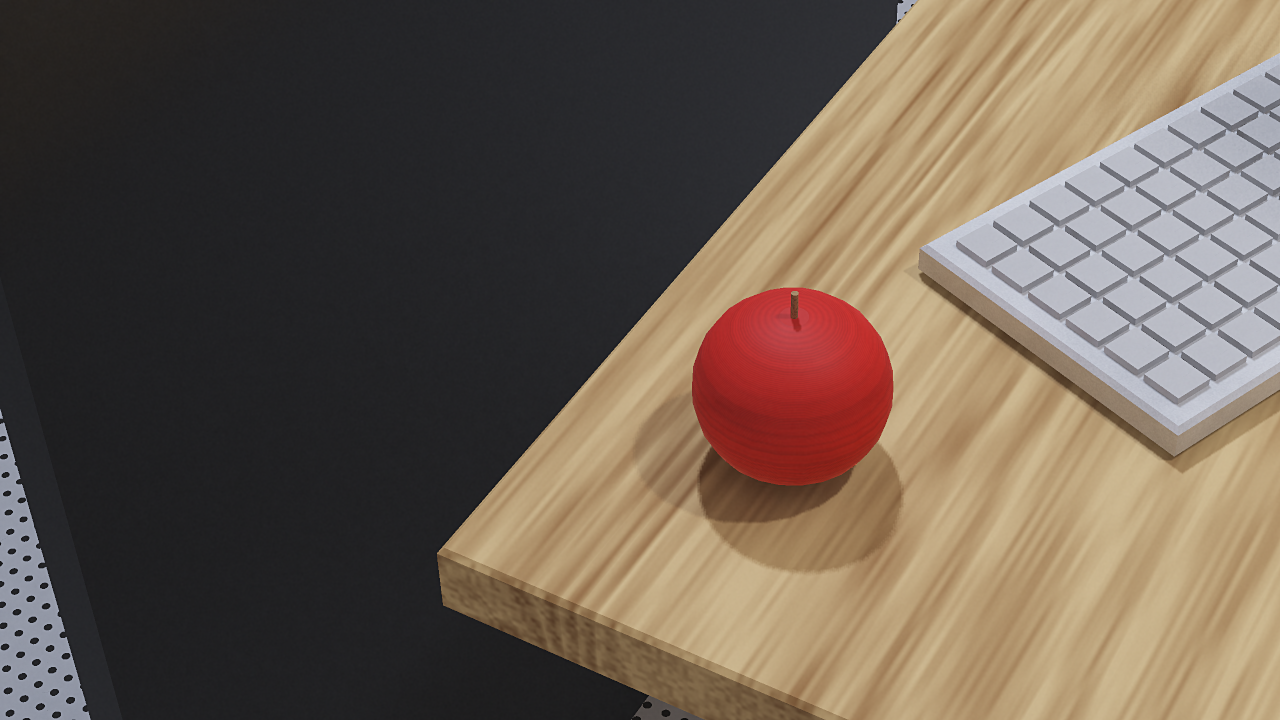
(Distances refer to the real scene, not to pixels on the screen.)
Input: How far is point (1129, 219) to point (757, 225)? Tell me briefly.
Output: Somewhere around 5.6 inches.
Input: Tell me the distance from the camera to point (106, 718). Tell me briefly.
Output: It's 37.8 inches away.
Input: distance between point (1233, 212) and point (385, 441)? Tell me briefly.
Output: The distance is about 16.2 inches.
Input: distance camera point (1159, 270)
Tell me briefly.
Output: Point (1159, 270) sits about 33.2 inches away.
